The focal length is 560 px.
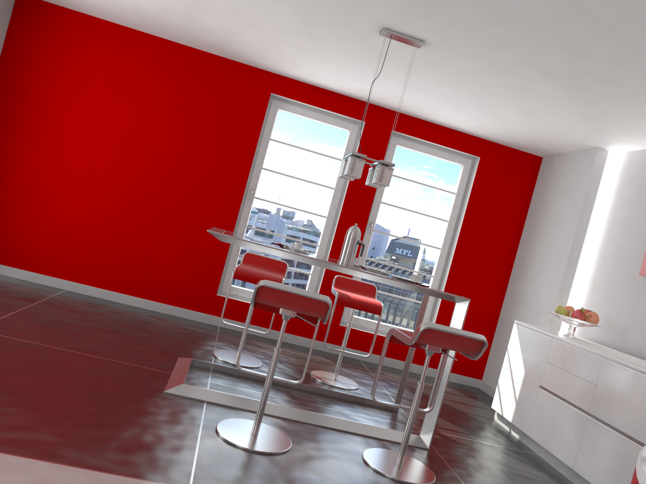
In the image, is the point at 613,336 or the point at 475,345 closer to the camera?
the point at 475,345

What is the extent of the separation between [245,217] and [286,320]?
288cm

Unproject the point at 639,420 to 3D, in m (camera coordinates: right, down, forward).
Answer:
(1.83, 1.03, 3.23)

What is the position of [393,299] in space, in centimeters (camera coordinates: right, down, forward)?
(76, 62, 602)

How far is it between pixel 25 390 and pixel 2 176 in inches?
126

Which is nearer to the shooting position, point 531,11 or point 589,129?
point 531,11

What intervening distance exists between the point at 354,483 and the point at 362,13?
281 centimetres

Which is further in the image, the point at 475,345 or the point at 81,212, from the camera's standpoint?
the point at 81,212

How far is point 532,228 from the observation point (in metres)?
5.90

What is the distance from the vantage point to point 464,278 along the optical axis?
19.7ft

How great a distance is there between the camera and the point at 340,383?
4610 mm

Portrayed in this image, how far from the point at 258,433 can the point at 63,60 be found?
4145 millimetres

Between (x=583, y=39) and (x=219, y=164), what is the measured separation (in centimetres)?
349

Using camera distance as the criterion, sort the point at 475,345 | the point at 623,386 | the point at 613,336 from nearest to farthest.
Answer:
the point at 475,345, the point at 623,386, the point at 613,336

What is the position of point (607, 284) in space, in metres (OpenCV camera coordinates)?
(2.46, 0.37, 4.83)

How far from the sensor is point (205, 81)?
5.51 meters

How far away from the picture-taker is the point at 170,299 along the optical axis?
219 inches

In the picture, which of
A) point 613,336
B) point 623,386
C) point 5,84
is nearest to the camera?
point 623,386

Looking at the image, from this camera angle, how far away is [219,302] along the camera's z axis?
5626 millimetres

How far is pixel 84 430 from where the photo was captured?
100 inches

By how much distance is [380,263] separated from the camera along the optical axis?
5980mm

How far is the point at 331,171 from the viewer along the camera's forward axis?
586 centimetres

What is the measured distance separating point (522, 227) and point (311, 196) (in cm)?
231
